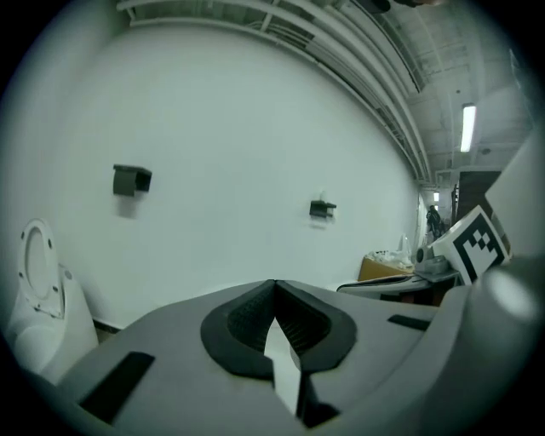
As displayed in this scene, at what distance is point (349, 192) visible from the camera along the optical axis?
1.018 metres

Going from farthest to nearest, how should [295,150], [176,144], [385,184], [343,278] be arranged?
1. [385,184]
2. [343,278]
3. [295,150]
4. [176,144]

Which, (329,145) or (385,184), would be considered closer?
(329,145)

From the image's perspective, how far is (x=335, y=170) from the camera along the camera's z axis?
935mm

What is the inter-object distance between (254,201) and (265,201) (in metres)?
0.065

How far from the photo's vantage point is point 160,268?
51.3 cm

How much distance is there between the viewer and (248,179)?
674mm

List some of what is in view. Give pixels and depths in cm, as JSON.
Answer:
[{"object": "white wall", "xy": [255, 128], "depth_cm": 65.8}]

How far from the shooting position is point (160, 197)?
0.504 m

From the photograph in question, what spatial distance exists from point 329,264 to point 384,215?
112.2cm

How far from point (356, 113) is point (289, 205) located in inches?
54.55

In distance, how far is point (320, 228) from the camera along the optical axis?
2.963 feet

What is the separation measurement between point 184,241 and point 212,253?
0.510 feet

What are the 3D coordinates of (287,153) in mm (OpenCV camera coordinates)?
(91, -402, 755)

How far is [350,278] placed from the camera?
112.8cm

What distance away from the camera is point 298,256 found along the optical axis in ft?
2.752

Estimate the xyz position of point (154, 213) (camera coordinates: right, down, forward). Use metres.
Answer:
(-0.576, -0.021, 0.496)

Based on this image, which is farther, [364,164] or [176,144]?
[364,164]
